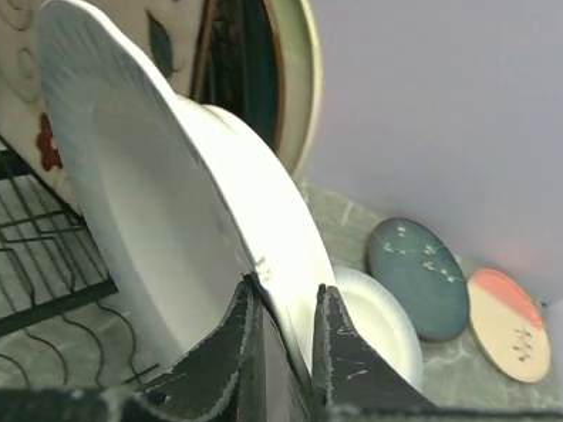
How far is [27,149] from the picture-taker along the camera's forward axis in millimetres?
396

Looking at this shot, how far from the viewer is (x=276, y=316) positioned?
4.93 inches

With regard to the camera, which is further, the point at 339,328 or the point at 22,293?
the point at 22,293

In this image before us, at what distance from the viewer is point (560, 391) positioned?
946mm

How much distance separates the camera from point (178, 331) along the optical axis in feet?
0.826

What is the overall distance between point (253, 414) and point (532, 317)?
3.383 ft

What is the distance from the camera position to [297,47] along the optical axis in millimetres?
321

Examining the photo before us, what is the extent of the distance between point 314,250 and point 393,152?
2.265 ft

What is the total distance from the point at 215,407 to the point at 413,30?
66.5 cm

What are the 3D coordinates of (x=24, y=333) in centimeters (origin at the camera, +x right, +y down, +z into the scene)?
(-23.0, 11.0, 51.3)

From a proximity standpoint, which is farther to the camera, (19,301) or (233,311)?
(19,301)

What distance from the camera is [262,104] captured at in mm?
300

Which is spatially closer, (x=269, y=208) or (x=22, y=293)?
(x=269, y=208)

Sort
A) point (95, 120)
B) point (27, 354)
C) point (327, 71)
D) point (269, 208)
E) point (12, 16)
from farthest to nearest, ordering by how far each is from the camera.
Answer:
point (327, 71)
point (27, 354)
point (12, 16)
point (95, 120)
point (269, 208)

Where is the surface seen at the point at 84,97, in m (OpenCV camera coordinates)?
(-0.072, -0.042, 0.212)

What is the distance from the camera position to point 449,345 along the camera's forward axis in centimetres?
84.5

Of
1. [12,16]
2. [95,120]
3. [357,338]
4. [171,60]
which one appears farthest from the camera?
[12,16]

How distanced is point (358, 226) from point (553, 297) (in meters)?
0.479

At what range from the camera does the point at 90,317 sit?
1.808 feet

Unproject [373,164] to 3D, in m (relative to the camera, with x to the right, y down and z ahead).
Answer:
(0.139, -0.070, 0.836)

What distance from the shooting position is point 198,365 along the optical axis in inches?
3.53

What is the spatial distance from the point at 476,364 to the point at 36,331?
2.120 ft

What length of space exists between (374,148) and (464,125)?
0.430 ft
